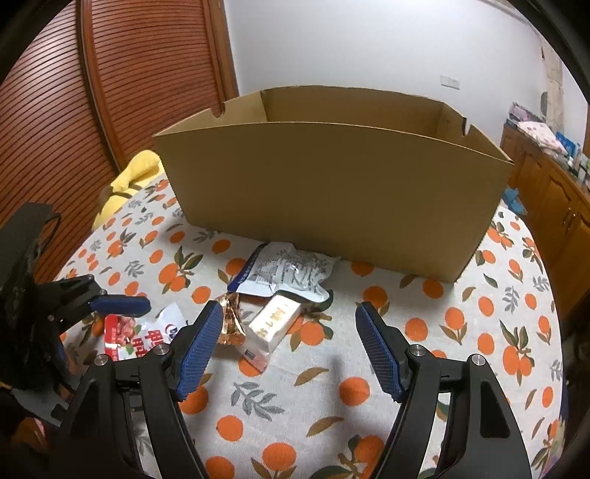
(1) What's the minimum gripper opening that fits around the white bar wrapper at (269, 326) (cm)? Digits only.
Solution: 2.5
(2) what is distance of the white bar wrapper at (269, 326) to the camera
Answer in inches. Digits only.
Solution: 5.9
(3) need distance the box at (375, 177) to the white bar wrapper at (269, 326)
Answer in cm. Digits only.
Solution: 12.2
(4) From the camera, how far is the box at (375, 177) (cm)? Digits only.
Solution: 13.2
